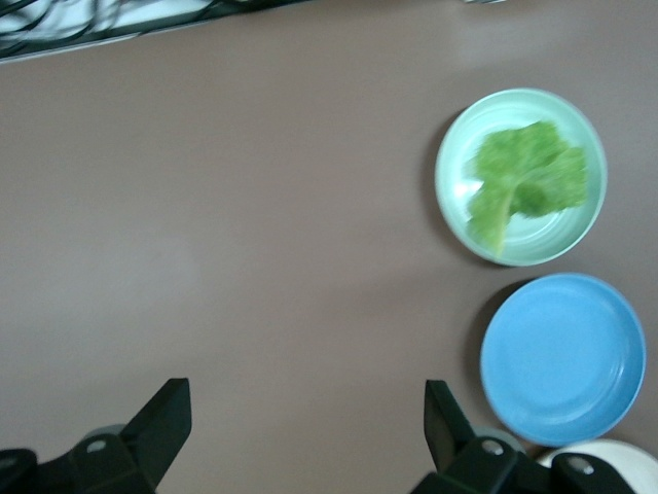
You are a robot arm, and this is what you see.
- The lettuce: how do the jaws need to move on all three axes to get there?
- right by 23.0 cm, up by 12.4 cm and forward by 30.1 cm
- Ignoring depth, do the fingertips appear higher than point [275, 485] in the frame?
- yes
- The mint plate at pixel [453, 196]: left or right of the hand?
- right
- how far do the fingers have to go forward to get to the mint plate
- about 30.1 cm
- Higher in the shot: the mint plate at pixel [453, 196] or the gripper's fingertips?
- the mint plate at pixel [453, 196]
